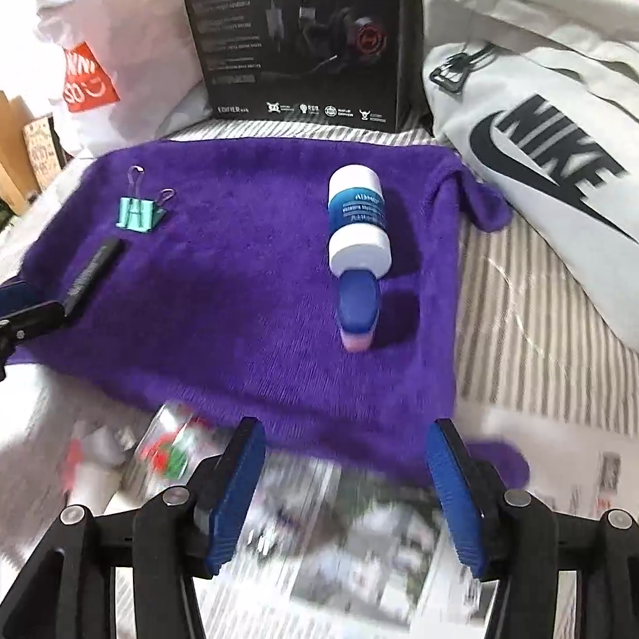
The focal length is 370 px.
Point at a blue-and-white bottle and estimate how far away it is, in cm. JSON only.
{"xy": [358, 221], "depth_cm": 19.9}
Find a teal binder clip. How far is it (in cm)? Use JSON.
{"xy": [137, 215], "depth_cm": 25.0}
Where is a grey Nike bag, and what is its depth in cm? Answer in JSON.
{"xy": [606, 167], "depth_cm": 15.2}
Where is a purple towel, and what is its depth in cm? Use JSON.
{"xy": [244, 310], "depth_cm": 21.4}
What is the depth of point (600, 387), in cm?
18.4
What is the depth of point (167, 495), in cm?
7.2
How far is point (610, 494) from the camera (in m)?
0.14
